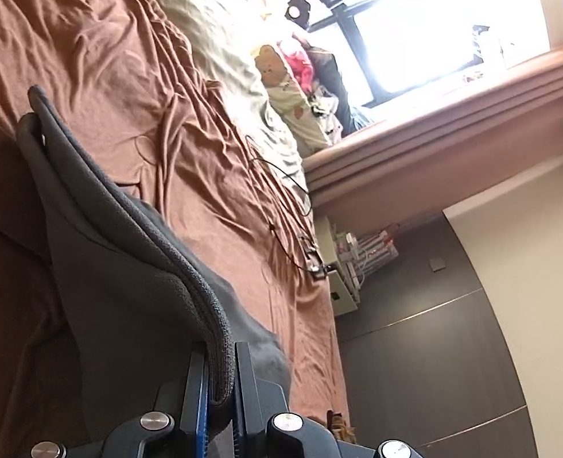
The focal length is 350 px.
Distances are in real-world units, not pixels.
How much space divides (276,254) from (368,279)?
1343mm

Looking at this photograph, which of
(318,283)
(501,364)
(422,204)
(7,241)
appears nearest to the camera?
(7,241)

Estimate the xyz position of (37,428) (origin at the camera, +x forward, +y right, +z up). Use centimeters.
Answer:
(17.7, -16.9, -14.3)

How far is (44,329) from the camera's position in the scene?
221mm

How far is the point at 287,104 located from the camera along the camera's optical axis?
70.47 inches

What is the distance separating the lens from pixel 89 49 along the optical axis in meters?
0.45

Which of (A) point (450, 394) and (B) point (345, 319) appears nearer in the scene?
(A) point (450, 394)

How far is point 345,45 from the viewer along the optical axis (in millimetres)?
2234

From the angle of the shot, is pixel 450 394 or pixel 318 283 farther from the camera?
pixel 450 394

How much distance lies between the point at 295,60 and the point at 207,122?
1.26 metres

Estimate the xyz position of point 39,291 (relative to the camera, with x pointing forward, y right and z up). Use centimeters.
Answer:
(23.6, -19.6, -4.9)

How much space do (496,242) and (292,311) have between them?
5.235 feet

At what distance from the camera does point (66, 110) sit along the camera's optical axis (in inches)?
14.81

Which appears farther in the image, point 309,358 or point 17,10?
point 309,358

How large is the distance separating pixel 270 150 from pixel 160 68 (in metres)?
0.66

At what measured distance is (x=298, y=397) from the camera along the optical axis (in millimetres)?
648

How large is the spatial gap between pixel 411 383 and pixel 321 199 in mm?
1064

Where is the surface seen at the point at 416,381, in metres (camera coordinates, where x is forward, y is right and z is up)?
(1.551, 0.700, -0.725)

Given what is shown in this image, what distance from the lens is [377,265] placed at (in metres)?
2.02

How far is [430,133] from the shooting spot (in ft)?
5.28

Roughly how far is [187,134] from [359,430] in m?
1.56

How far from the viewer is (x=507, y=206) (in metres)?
1.89

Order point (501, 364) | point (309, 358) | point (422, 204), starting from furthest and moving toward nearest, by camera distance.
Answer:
point (422, 204) > point (501, 364) > point (309, 358)
